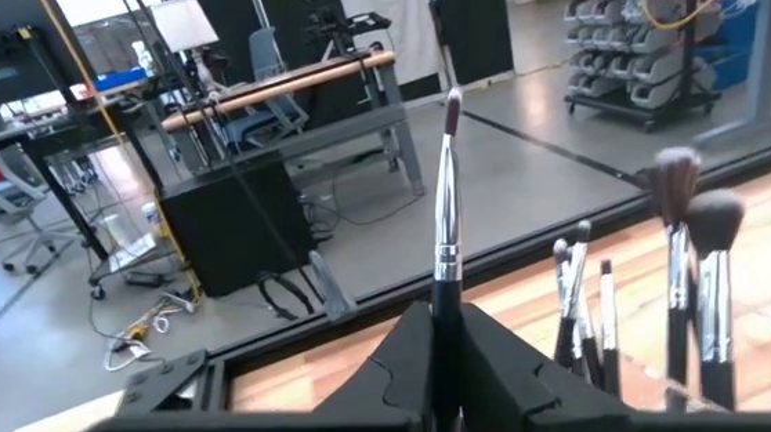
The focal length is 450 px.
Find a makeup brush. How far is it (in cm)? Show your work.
Pixel: (716, 210)
Endpoints: (706, 398), (715, 191)
Apparent size = √((715 − 706)² + (398 − 191)²) = 207 px
True size ≈ 8.9 cm
Depth = focal length × true size / apparent size = 450 × 8.9 / 207 = 19.3 cm
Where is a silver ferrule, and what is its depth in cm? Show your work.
Pixel: (680, 232)
Endpoints: (677, 227), (677, 308)
Apparent size = 308 − 227 = 81 px
True size ≈ 3.7 cm
Depth = focal length × true size / apparent size = 450 × 3.7 / 81 = 20.6 cm
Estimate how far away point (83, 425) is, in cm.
32.9
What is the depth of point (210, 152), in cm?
238.6
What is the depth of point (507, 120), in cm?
362.4
